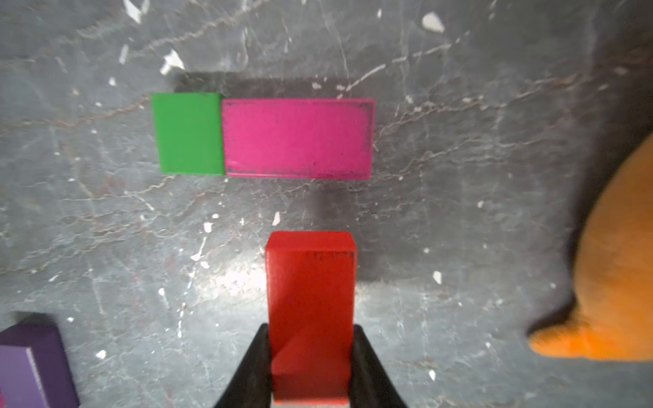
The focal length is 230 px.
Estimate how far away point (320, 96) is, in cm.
10.1
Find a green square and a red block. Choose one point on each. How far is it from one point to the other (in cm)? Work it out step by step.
Green square: at (188, 133), depth ~ 9.4 cm
Red block: at (311, 300), depth ~ 7.4 cm
Difference across the image ~ 7.5 cm
Depth difference = 9.4 - 7.4 = 2.0 cm
Straight-line distance = sqrt(difference across the image**2 + depth difference**2) = sqrt(7.5**2 + 2.0**2) = 7.8 cm
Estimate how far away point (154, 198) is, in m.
0.118
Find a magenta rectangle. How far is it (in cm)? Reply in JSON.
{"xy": [298, 137], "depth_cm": 9.1}
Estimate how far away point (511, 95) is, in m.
0.096
